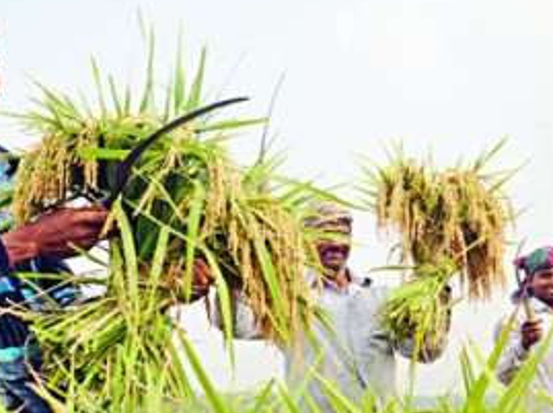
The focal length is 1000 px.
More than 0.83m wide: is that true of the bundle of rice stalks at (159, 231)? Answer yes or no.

no

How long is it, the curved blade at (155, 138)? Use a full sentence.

In real life, the curved blade at (155, 138) is about 0.29m long.

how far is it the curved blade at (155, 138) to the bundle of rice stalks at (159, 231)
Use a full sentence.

The distance of the curved blade at (155, 138) from the bundle of rice stalks at (159, 231) is about 0.18m.

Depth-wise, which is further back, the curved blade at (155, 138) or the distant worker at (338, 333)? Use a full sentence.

Between the curved blade at (155, 138) and the distant worker at (338, 333), the one lying at greater depth is the distant worker.

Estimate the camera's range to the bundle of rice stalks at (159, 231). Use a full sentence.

The estimated depth of the bundle of rice stalks at (159, 231) from the camera is 1.71m.

